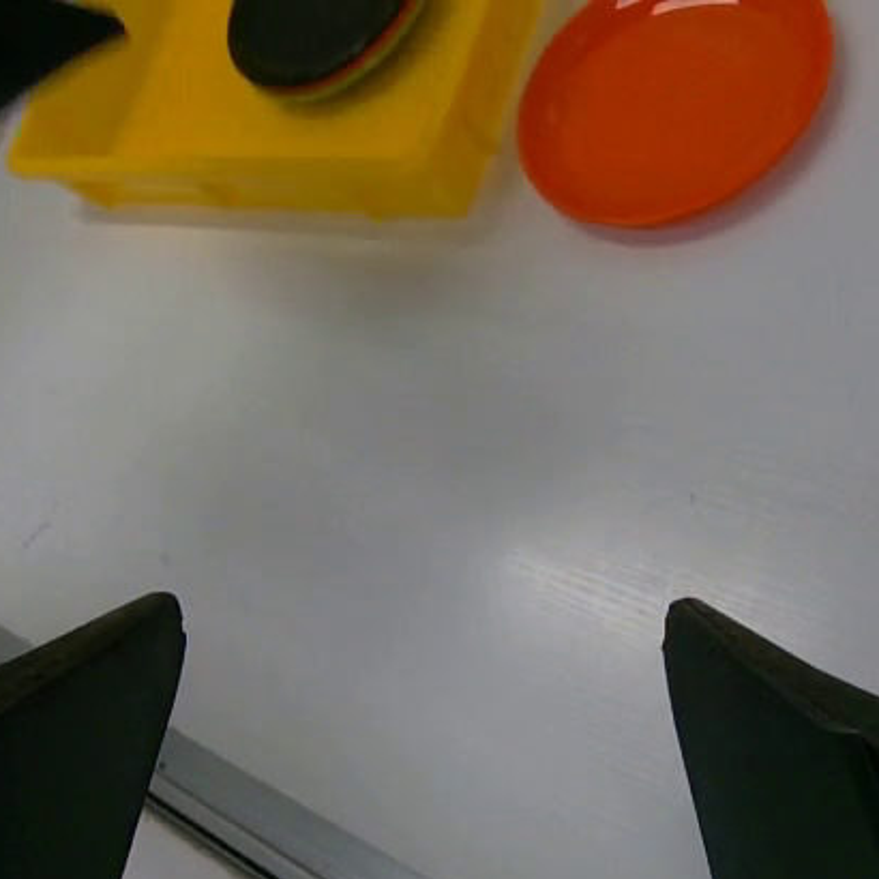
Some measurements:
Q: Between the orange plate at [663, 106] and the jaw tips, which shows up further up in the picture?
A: the orange plate at [663, 106]
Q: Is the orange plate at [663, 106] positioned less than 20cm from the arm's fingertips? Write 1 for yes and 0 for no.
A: 0
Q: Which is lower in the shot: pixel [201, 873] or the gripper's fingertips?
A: pixel [201, 873]
